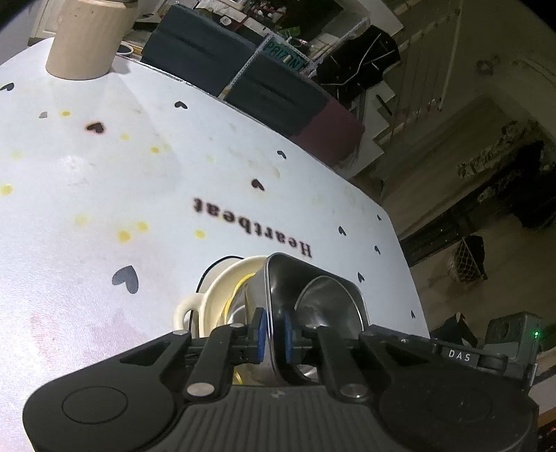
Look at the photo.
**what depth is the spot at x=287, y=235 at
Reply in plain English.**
The depth is 41.6 cm.

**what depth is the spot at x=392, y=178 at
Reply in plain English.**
The depth is 273.6 cm.

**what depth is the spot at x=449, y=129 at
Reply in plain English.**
The depth is 202.7 cm.

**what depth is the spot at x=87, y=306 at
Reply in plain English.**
The depth is 17.9 cm.

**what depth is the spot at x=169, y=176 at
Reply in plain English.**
The depth is 31.1 cm.

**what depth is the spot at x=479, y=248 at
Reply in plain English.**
The depth is 151.0 cm.

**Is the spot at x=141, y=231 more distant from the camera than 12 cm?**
Yes

